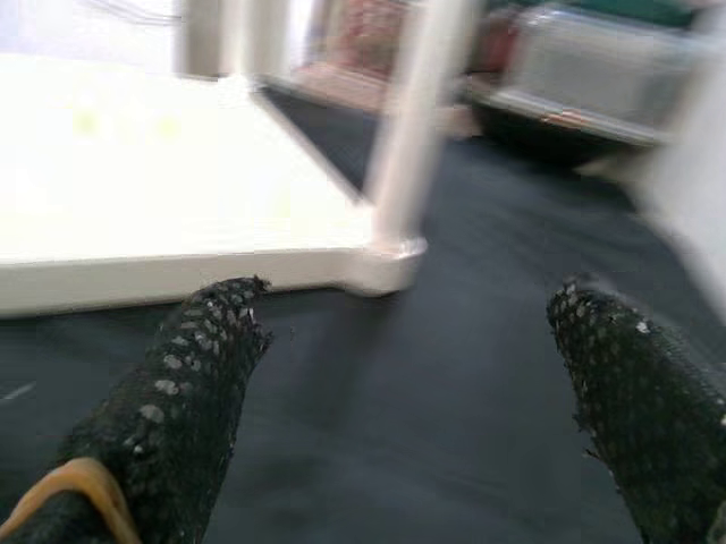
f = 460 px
What is the distance between the camera and point x=398, y=360? Tell me briefly.
Answer:
31.9 centimeters.
i need the depth for point x=349, y=347
Tell me briefly.
Answer:
That's 32.0 centimeters.
Which is more close to camera, point x=403, y=303 or point x=685, y=31? Tell me briefly.
Answer:
Point x=403, y=303 is in front.
What's the camera depth reading for point x=613, y=358? Tell me briefly.
Answer:
Approximately 7.9 centimeters.
What's the camera depth reading for point x=598, y=375? Tell me briefly.
Answer:
8.2 centimeters, roughly.
Looking at this photo, what's the depth of point x=183, y=481? Tell me briefly.
Answer:
It's about 6.3 centimeters away.
Next, the distance between point x=398, y=360 and point x=613, y=358. Tell me briefly.
Answer:
Close to 24.6 centimeters.
